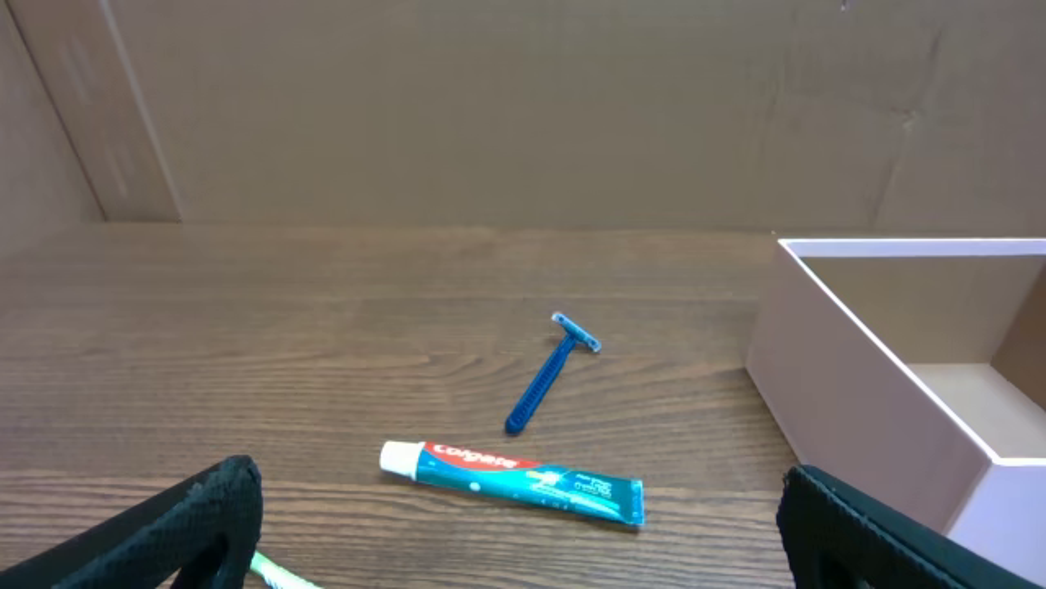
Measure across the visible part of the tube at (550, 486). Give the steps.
Physical size ≈ 14.3 cm
Edges: (382, 456), (642, 503)
Size in the image = √((642 − 382)² + (503 − 456)²) = 264 px
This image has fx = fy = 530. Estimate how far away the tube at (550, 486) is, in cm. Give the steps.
Distance from the camera = focal length × physical size / size in the image = 530 × 14.3 / 264 = 28.7 cm
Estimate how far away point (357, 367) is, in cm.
39.2
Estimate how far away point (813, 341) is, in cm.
29.5
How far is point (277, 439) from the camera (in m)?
0.329
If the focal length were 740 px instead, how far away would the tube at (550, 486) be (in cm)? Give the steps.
Distance from the camera = focal length × physical size / size in the image = 740 × 14.3 / 264 = 40.1 cm
